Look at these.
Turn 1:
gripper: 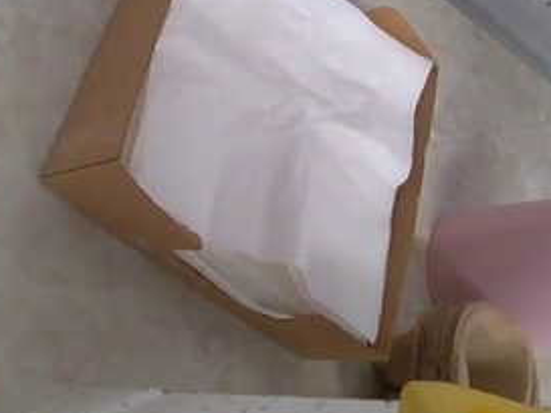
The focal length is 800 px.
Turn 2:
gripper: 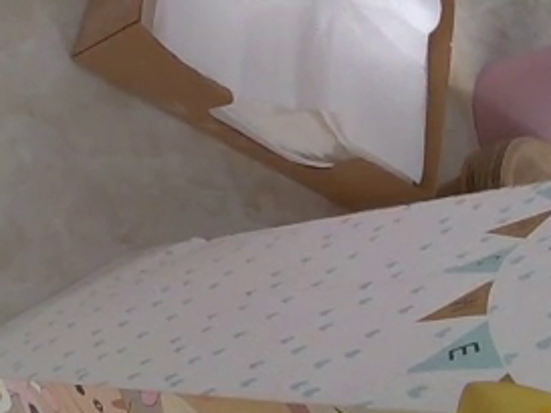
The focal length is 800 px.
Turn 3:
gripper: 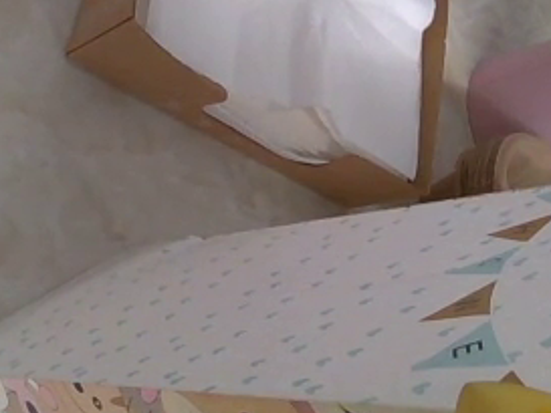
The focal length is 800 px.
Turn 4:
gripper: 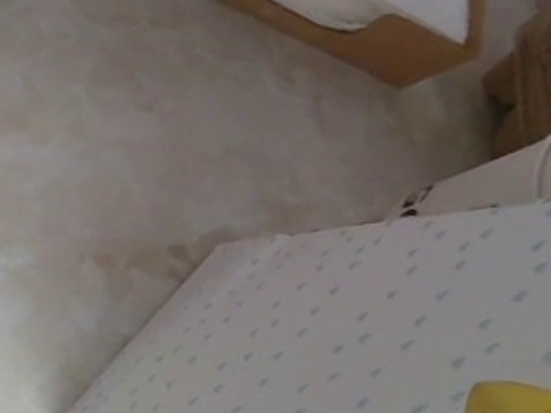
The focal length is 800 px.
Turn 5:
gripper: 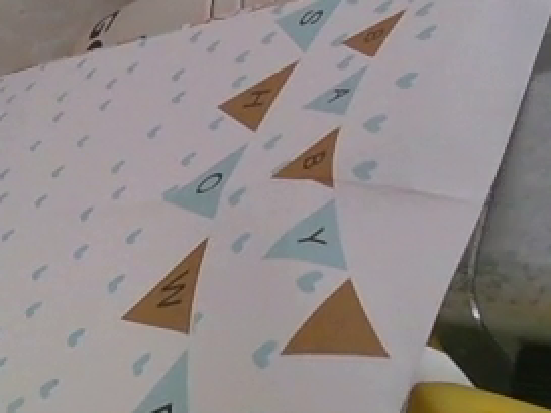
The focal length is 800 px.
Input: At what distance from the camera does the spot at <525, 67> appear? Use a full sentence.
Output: From the viewpoint of this photo, the spot at <525, 67> is 124 mm away.
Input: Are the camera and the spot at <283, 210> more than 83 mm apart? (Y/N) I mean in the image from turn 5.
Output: Y
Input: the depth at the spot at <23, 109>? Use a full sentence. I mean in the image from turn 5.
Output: The camera sees the spot at <23, 109> at a depth of 224 mm.
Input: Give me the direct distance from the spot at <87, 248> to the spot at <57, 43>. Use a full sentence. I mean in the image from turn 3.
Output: The estimated distance from the spot at <57, 43> to the spot at <87, 248> is 99 mm.
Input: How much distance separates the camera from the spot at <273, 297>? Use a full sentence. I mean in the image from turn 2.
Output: The spot at <273, 297> appears at a camera distance of 222 mm.
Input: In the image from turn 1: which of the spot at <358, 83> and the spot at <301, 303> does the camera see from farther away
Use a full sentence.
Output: Of the spot at <358, 83> and the spot at <301, 303>, the one sitting further away is the spot at <358, 83>.
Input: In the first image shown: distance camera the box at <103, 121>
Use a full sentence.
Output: The box at <103, 121> appears at a camera distance of 344 mm.
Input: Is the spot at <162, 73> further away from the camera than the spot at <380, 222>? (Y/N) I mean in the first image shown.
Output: N
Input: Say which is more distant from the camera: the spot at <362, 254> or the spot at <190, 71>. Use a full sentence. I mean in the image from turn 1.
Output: Of the spot at <362, 254> and the spot at <190, 71>, the more remote from the camera is the spot at <362, 254>.
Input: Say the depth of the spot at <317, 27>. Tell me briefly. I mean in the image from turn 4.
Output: The scene depth at the spot at <317, 27> is 412 mm.
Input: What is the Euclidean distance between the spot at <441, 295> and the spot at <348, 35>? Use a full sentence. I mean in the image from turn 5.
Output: Measured in 3D, the distance from the spot at <441, 295> to the spot at <348, 35> is 68 mm.
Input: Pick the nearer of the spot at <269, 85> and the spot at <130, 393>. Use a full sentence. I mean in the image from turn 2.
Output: Of the spot at <269, 85> and the spot at <130, 393>, the lower depth value goes to the spot at <130, 393>.
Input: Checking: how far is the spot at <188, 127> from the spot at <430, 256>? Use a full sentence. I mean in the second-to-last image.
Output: The Euclidean distance from the spot at <188, 127> to the spot at <430, 256> measures 175 mm.
